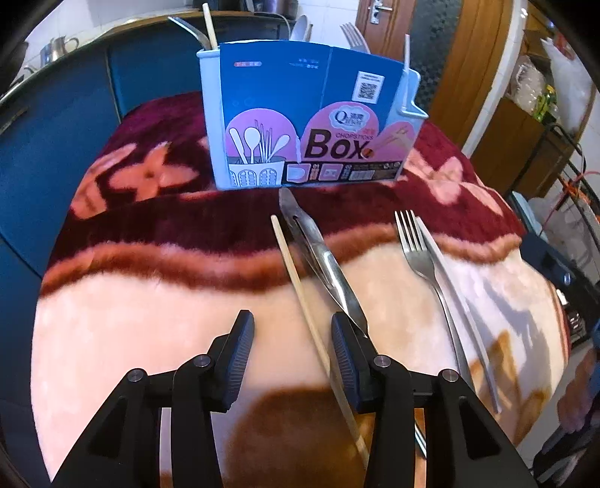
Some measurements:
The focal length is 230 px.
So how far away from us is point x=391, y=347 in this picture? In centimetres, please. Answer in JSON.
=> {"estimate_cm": 11.9}
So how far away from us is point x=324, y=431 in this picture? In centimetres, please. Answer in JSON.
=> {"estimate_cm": 9.2}
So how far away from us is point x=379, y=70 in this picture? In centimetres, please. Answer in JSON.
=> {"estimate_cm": 10.8}
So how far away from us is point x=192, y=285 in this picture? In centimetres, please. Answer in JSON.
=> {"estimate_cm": 12.8}
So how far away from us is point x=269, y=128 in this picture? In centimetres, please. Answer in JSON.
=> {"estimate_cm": 13.8}
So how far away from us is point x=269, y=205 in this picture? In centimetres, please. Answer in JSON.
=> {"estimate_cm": 16.9}
